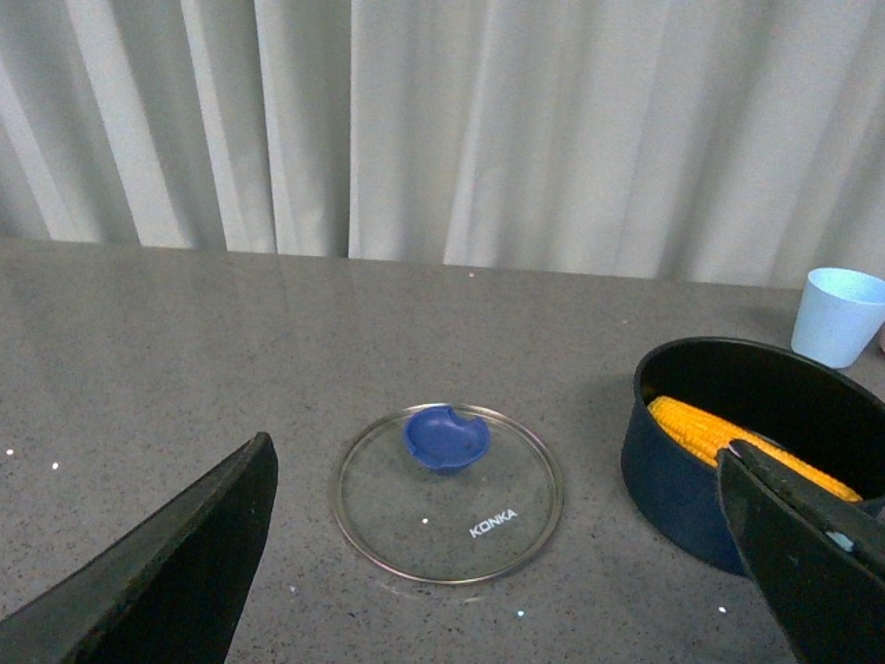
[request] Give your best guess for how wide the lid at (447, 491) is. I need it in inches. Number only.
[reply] 6.5
